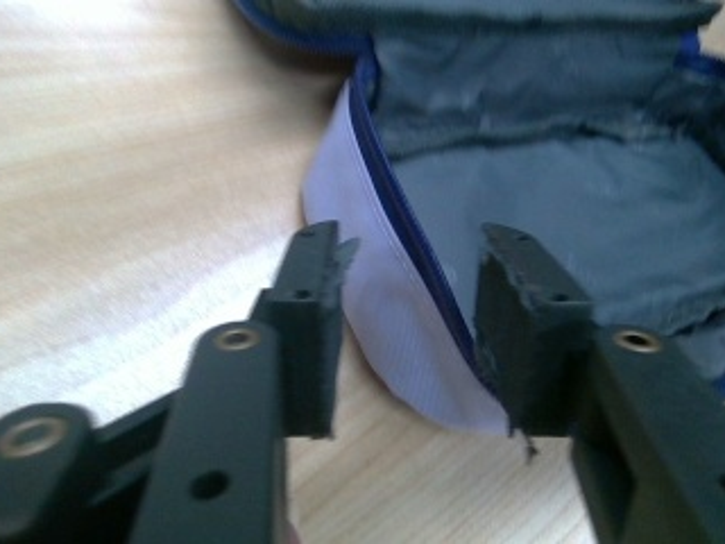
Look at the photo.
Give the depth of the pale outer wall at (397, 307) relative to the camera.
12.6 centimeters
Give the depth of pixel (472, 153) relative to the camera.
18.7 centimeters
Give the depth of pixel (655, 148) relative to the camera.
22.5 centimeters
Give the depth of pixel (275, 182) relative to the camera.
16.5 centimeters
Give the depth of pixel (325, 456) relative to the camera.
13.0 centimeters
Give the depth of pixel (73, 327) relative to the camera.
12.7 centimeters
